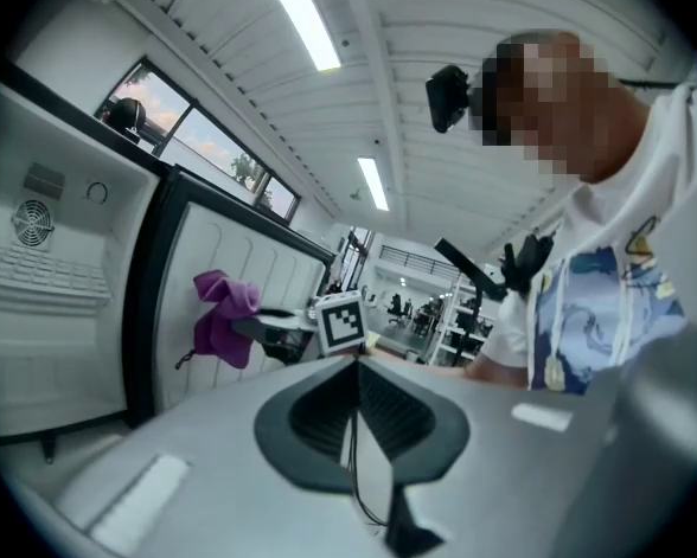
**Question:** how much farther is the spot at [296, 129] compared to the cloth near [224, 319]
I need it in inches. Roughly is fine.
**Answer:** 67

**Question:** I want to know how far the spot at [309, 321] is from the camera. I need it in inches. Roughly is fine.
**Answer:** 9

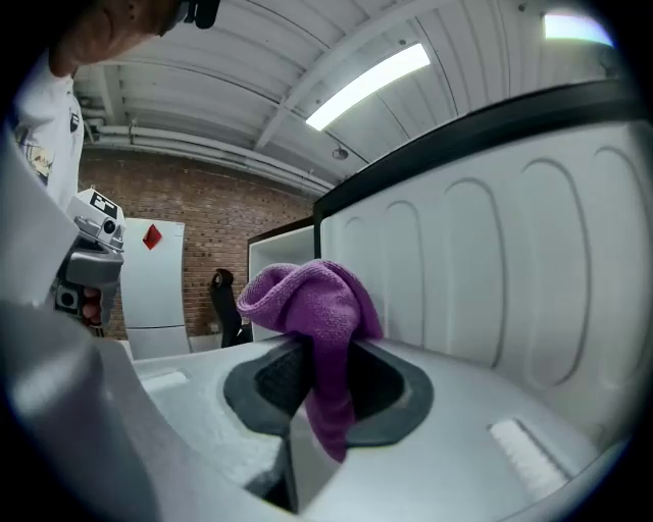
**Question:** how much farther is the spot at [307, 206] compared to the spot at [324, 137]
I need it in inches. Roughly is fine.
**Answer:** 32

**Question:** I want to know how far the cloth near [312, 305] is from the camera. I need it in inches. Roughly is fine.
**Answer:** 3

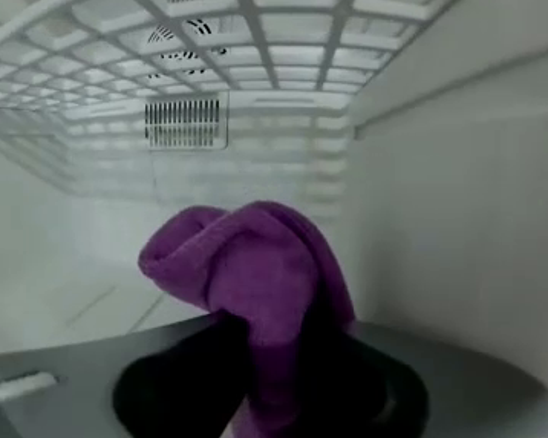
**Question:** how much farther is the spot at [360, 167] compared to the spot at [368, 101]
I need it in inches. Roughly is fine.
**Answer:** 1

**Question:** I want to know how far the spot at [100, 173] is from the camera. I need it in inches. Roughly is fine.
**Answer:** 9

